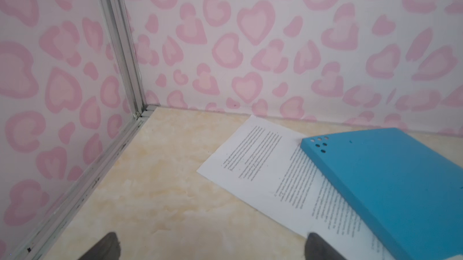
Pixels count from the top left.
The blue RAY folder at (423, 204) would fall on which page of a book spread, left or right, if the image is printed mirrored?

left

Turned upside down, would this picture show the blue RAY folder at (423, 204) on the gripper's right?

no

